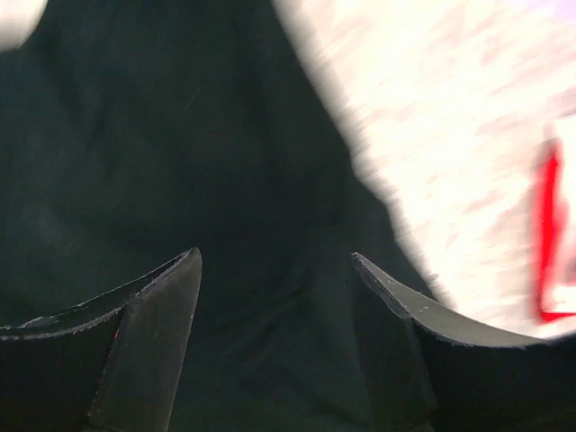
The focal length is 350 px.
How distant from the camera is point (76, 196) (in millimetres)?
214

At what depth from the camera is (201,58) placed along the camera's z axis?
0.793 feet

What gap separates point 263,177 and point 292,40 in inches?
4.30

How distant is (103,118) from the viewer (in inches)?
8.59

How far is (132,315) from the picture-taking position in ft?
0.281

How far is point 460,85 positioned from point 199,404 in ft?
1.215

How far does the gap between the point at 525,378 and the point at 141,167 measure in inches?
9.04

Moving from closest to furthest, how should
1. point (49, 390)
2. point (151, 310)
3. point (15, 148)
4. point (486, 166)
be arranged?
1. point (49, 390)
2. point (151, 310)
3. point (15, 148)
4. point (486, 166)

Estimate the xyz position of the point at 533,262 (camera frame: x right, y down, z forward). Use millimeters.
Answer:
(292, 52, 413)

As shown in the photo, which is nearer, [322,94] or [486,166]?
[322,94]

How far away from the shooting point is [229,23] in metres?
0.249

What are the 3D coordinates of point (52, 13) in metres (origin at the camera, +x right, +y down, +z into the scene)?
(-0.137, -0.120, 0.204)

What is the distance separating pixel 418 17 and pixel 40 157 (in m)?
0.328

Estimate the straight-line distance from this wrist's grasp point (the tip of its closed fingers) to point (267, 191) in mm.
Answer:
124

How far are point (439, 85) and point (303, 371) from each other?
0.291 metres

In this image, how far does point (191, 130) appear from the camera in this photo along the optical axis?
241mm

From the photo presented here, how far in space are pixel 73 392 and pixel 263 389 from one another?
23.3 cm

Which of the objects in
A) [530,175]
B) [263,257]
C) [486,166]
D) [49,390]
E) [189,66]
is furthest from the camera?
[530,175]

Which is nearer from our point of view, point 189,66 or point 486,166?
point 189,66

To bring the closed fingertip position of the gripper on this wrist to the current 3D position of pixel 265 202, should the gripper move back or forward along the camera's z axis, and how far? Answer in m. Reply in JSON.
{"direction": "forward", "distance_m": 0.118}

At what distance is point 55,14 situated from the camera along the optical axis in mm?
205

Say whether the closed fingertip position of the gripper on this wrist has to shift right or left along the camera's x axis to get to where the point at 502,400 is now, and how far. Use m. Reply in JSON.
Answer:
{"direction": "right", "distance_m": 0.035}

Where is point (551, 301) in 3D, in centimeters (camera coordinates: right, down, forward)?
(30.1, 9.4, 39.6)

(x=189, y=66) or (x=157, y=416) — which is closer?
(x=157, y=416)

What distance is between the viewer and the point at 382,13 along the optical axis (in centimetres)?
30.5

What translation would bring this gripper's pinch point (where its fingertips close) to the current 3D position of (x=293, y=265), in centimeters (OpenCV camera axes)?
(1.2, 2.0, 13.1)

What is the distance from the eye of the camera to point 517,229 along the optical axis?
40.1cm
